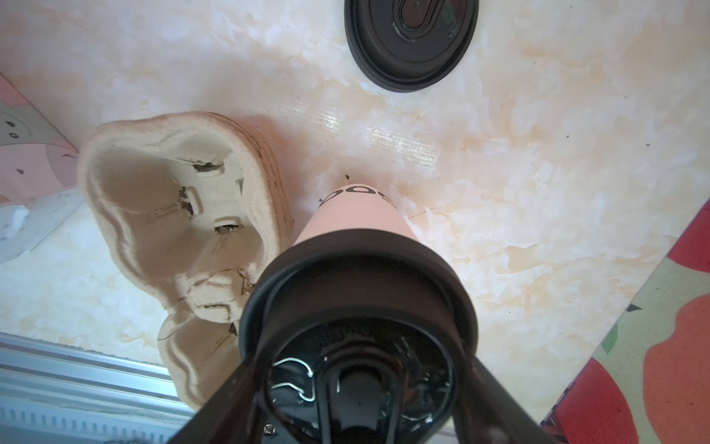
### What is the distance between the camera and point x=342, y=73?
0.189 m, roughly.

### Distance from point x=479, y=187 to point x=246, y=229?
I'd say 0.197 m.

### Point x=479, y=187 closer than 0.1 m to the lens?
Nope.

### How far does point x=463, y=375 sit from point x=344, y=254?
Just about 0.051 m.

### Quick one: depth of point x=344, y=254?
0.075 m from the camera.

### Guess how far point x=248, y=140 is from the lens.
I'd say 0.135 m.

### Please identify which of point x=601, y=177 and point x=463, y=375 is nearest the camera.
Looks like point x=463, y=375.

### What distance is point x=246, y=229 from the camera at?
Approximately 0.189 m.

